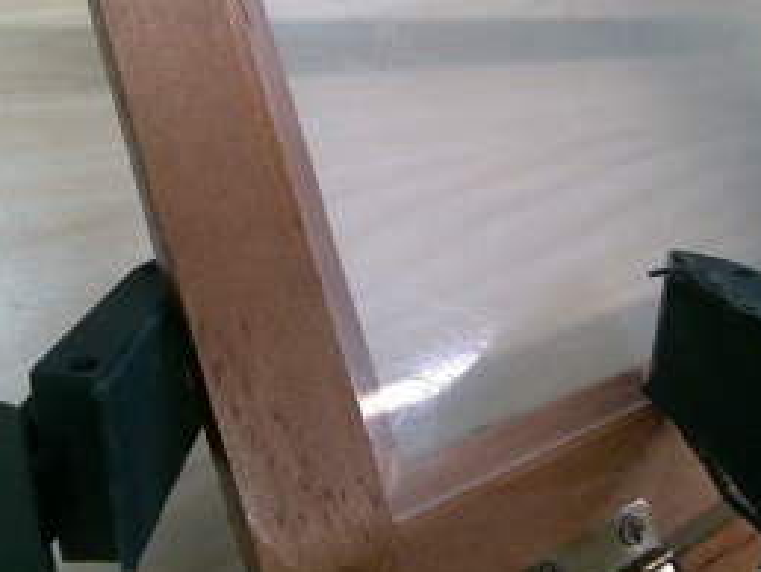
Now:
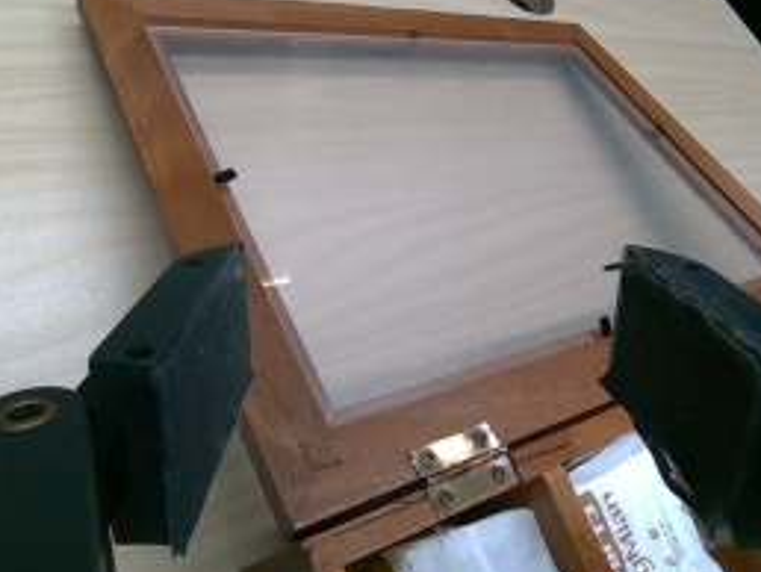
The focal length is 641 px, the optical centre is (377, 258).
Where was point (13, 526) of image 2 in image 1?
on the gripper
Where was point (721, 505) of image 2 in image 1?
on the gripper
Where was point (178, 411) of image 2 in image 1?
on the gripper
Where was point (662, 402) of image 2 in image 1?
on the gripper
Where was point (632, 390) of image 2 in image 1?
on the gripper
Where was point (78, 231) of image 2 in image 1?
out of view
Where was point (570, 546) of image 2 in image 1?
out of view
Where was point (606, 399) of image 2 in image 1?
out of view
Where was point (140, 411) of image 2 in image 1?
on the gripper
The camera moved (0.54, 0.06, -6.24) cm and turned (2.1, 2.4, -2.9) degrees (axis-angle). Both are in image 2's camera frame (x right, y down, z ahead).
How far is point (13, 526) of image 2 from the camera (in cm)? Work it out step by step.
Match in image 1: it moves with the camera, so can't triangulate
Estimated depth: about 5.1 cm
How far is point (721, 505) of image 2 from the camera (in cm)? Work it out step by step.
Match in image 1: it moves with the camera, so can't triangulate
Estimated depth: about 7.6 cm
